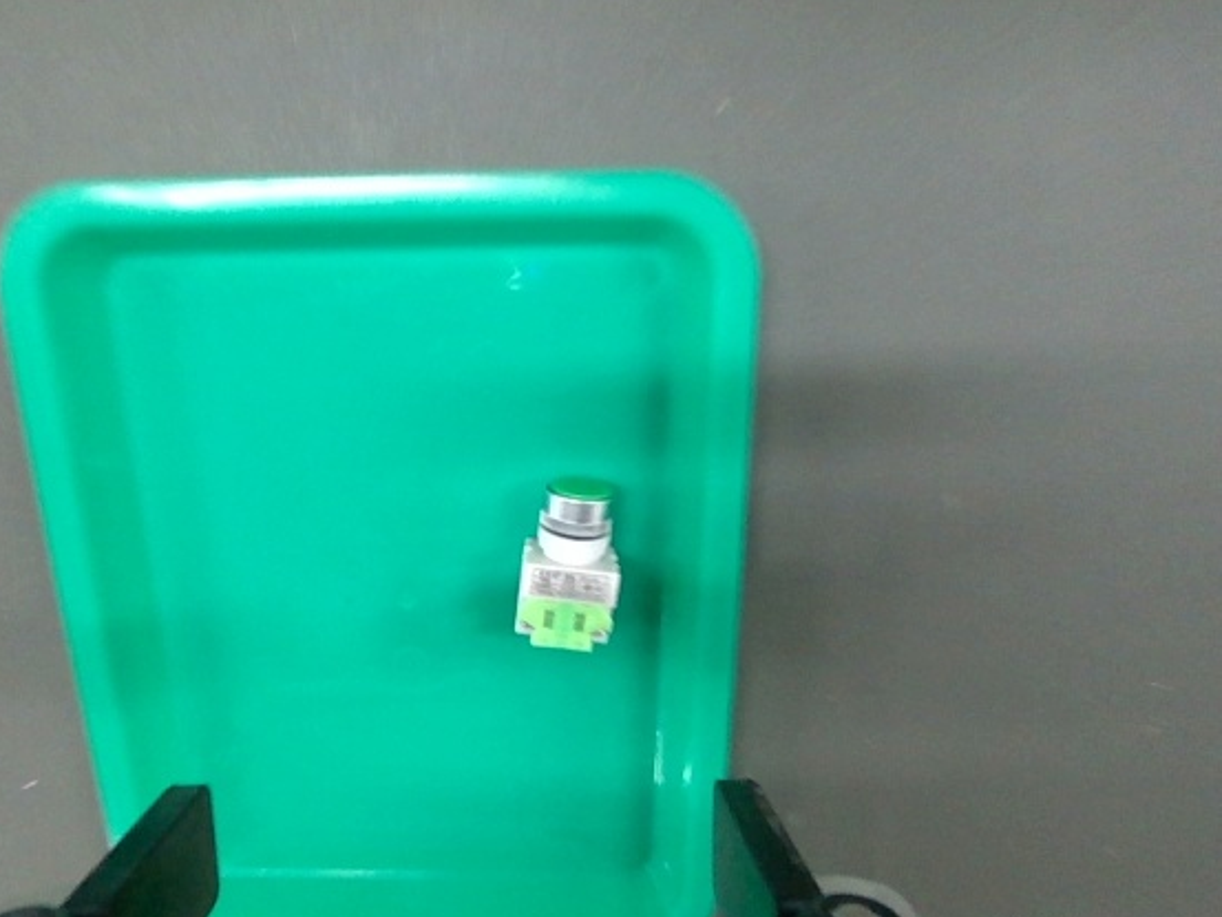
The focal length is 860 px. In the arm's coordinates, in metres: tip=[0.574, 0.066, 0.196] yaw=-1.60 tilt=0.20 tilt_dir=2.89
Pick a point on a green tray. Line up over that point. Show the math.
Green tray: at (306, 394)
Spot straight below the gripper: (516, 536)
Gap right in the picture ≈ -0.081 m
Gap up in the picture ≈ 0.060 m
Picture right, in the arm's axes = (cos(yaw), sin(yaw)) = (cos(-1.60), sin(-1.60)) = (-0.029, -1.000)
Picture up, in the arm's axes = (-sin(yaw), cos(yaw)) = (1.000, -0.029)
Move = gap right * picture right + gap up * picture up = -0.081 * (-0.029, -1.000) + 0.060 * (1.000, -0.029) = (0.062, 0.079) m
Target = tip + move = (0.574, 0.066) + (0.062, 0.079) = (0.636, 0.145) m
Distance to move = sqrt(0.062^2 + 0.079^2) = 0.100 m
Lined up before moving (within 0.02 m)? 0.100 >= 0.02, so no
